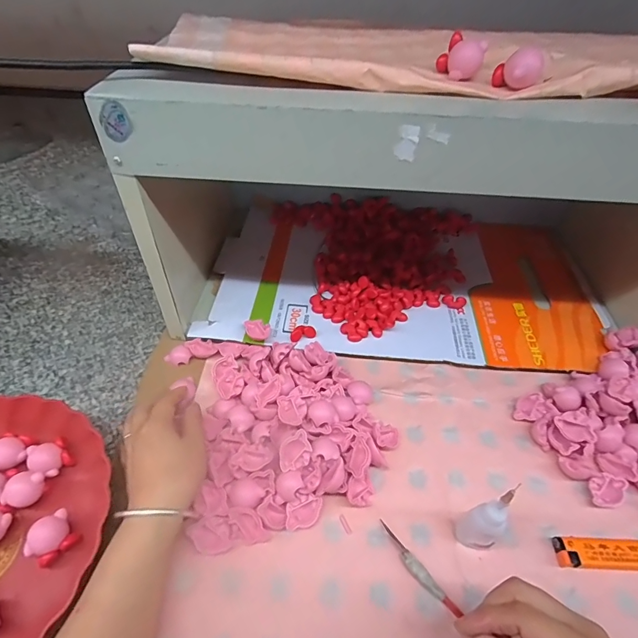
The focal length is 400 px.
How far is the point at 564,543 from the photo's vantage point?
343 millimetres

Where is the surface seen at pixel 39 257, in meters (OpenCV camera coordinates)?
(-0.419, -0.091, 0.598)

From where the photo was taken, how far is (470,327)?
1.647ft

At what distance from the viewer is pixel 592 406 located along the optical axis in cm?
41.2

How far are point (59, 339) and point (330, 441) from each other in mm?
366

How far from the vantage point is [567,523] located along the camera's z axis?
363 millimetres

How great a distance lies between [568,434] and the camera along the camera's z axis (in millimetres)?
394

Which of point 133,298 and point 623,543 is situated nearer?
point 623,543

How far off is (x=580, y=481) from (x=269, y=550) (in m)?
0.299

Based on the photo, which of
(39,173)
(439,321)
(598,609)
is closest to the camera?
(598,609)

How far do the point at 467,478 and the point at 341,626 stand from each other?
17.1 cm

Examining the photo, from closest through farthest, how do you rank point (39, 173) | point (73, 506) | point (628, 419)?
point (73, 506) → point (628, 419) → point (39, 173)

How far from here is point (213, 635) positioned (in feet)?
0.990

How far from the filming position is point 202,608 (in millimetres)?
312

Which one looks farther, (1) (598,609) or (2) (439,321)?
(2) (439,321)

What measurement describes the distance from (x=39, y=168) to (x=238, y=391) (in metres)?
0.664

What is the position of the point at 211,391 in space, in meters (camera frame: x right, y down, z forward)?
(-0.120, 0.081, 0.447)

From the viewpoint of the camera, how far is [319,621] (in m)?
0.309

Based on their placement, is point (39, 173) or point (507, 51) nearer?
point (507, 51)

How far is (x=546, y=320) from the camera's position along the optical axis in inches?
20.23

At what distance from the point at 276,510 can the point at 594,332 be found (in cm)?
43.1

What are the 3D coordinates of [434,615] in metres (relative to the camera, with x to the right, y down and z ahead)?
(0.091, 0.233, 0.315)

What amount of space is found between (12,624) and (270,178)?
406 mm
